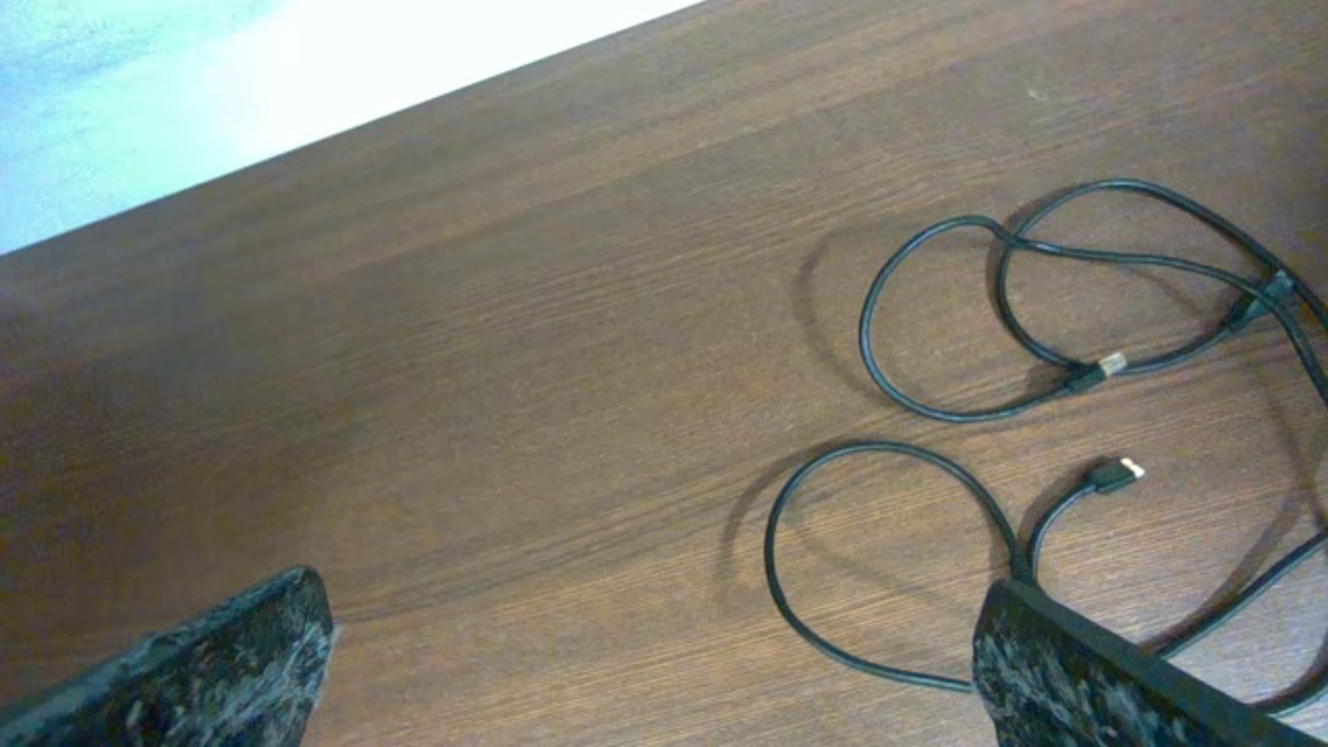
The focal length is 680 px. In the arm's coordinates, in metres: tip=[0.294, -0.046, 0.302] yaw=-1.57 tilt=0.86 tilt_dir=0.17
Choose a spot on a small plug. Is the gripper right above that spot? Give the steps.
Small plug: pixel (1113, 476)
Going straight down, the gripper lands at: (770, 641)
Offset right in the picture ≈ 0.194 m
Offset up in the picture ≈ 0.085 m
Picture right, in the arm's axes = (cos(yaw), sin(yaw)) = (cos(-1.57), sin(-1.57)) = (0.001, -1.000)
Picture up, in the arm's axes = (-sin(yaw), cos(yaw)) = (1.000, 0.001)
Move = offset right × picture right + offset up × picture up = 0.194 × (0.001, -1.000) + 0.085 × (1.000, 0.001) = (0.085, -0.194) m
New position = tip + move = (0.294, -0.046) + (0.085, -0.194) = (0.379, -0.240) m
Distance to move = √(0.085² + (-0.194)²) = 0.212 m
Lined up (within 0.02 m)? 0.212 ≥ 0.02, so no
